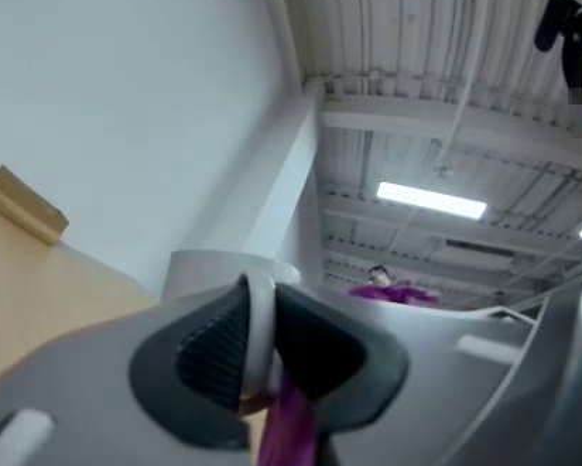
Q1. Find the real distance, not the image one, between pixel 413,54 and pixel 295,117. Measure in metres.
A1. 1.14 metres

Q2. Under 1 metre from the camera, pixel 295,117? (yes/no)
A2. No

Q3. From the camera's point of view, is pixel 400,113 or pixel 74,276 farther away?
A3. Pixel 400,113

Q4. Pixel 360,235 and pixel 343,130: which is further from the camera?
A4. Pixel 360,235

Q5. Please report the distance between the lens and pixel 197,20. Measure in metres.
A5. 0.56 metres

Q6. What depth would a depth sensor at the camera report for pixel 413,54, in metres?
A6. 1.25 metres

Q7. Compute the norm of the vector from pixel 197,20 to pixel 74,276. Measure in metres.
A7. 1.06 metres

